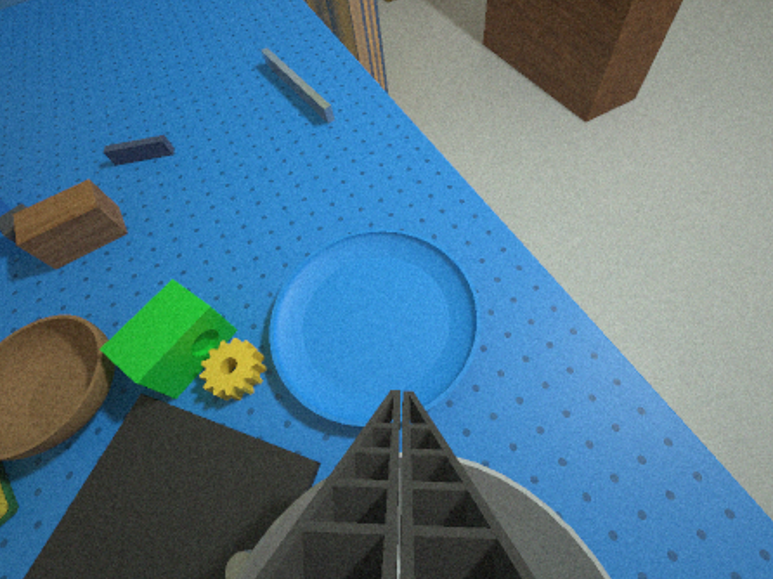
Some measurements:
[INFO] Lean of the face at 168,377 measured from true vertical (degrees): 0
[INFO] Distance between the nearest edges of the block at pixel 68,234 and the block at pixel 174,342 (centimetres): 12
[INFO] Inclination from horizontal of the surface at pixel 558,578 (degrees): 60
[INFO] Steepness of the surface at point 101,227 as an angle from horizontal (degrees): 90
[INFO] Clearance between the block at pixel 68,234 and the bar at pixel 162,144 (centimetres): 6
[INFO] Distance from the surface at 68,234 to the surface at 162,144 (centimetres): 13
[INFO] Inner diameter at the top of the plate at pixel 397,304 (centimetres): 14
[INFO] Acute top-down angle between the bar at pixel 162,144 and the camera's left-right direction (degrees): 8
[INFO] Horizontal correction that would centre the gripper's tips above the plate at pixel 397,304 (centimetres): 8
